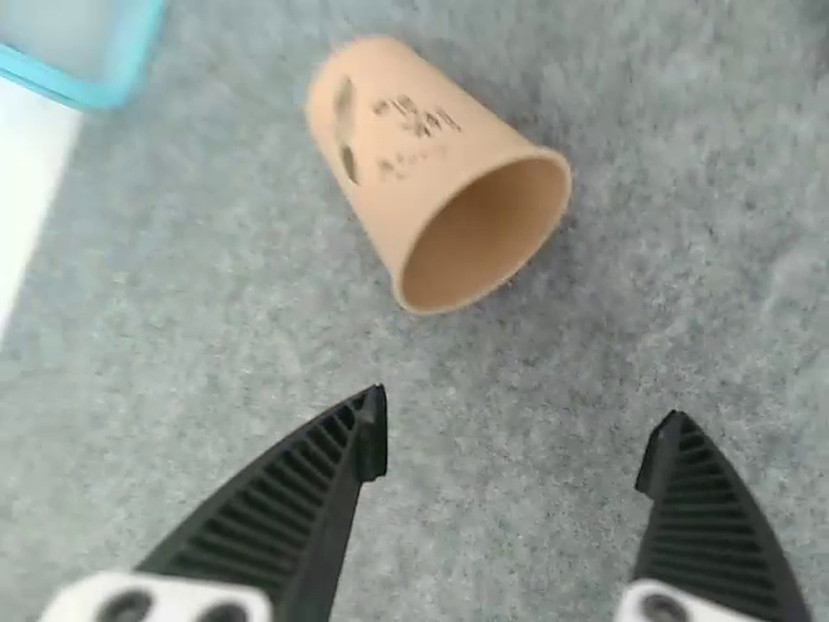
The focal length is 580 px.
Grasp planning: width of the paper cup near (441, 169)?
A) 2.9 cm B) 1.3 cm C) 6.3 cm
C) 6.3 cm
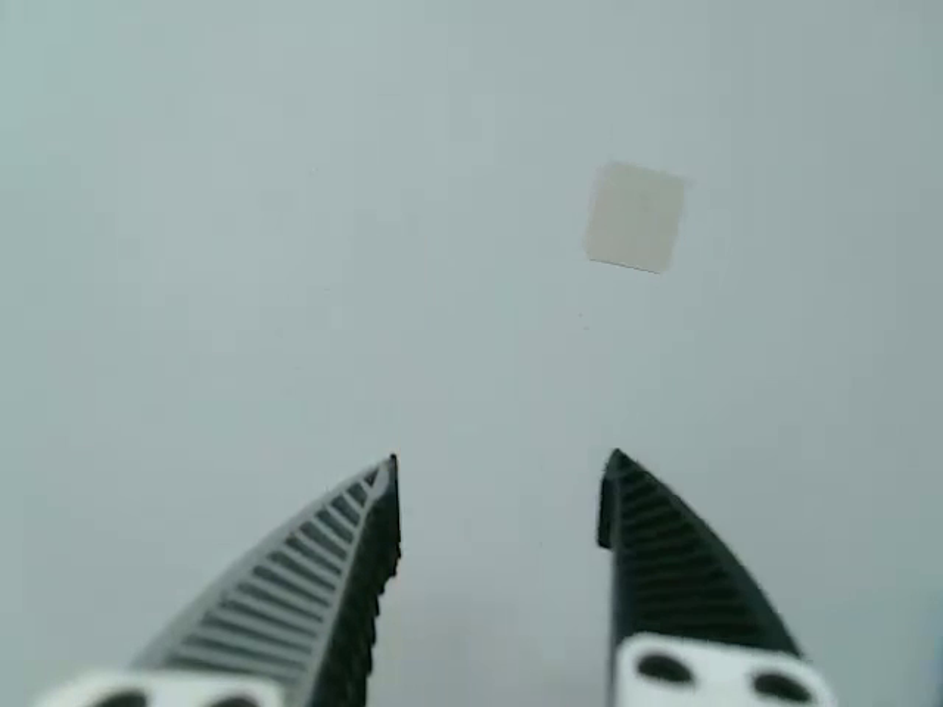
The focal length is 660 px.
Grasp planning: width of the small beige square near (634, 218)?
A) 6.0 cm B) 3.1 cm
A) 6.0 cm
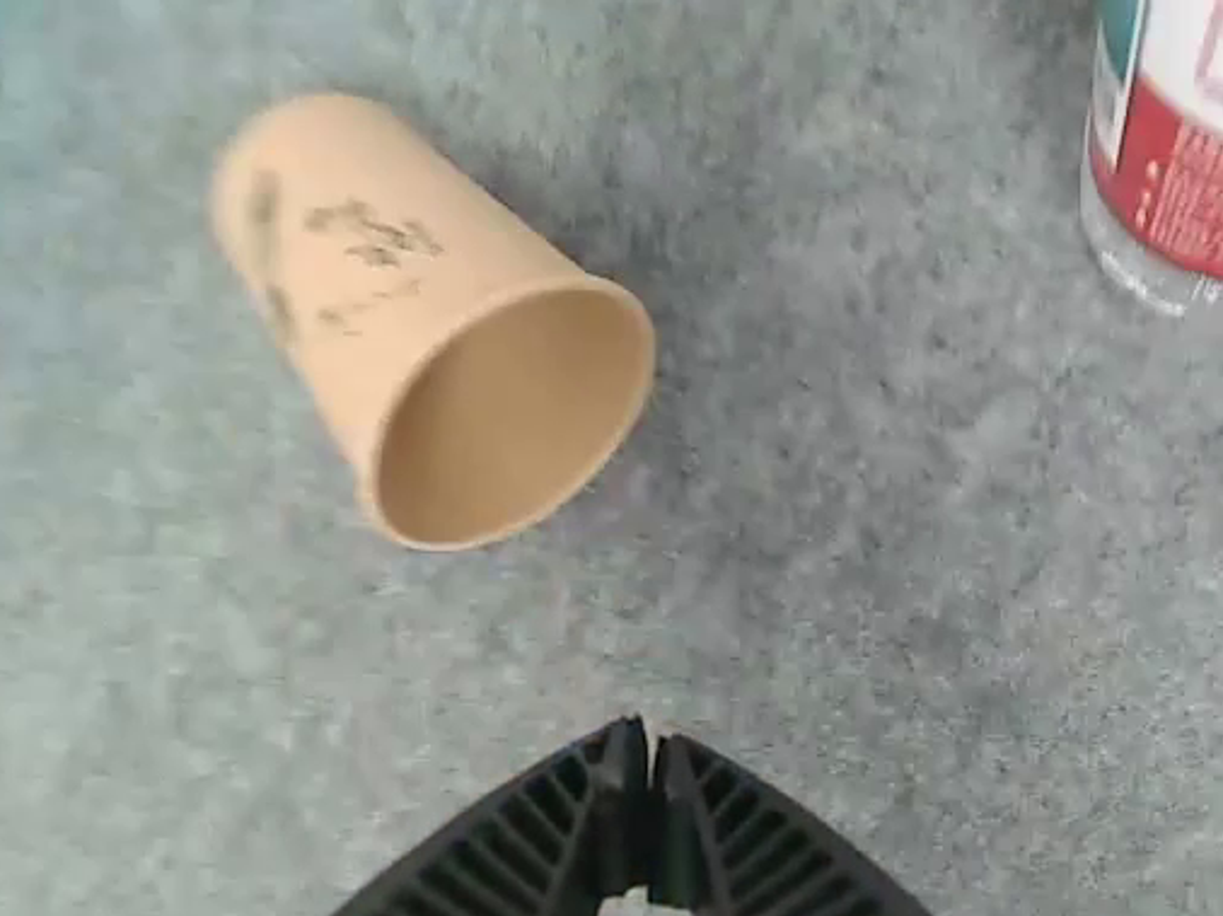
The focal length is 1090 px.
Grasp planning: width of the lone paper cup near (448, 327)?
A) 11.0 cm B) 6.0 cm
B) 6.0 cm
